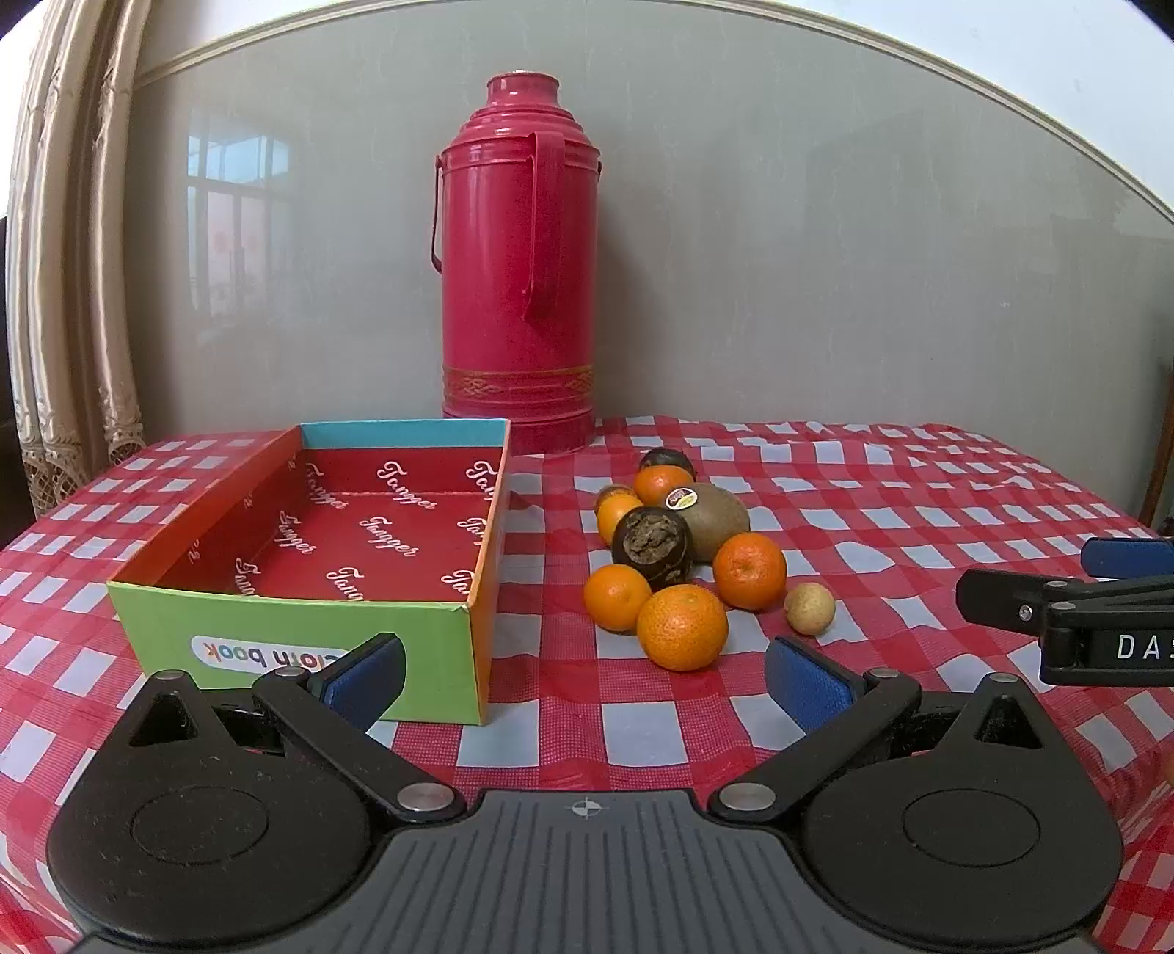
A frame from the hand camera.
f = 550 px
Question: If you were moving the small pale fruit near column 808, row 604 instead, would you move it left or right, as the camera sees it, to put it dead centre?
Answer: left

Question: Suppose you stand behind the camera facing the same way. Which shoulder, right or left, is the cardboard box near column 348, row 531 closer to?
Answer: left

